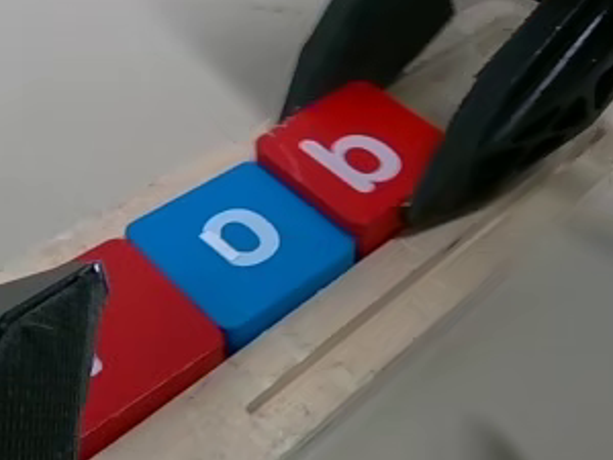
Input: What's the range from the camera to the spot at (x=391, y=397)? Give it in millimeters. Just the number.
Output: 139
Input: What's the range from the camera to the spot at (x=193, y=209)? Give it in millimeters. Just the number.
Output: 157
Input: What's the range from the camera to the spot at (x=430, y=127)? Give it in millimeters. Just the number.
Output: 173
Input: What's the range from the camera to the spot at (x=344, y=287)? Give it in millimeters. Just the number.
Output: 153
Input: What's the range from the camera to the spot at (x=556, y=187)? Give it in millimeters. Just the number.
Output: 176
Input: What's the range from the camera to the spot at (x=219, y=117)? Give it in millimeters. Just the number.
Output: 193
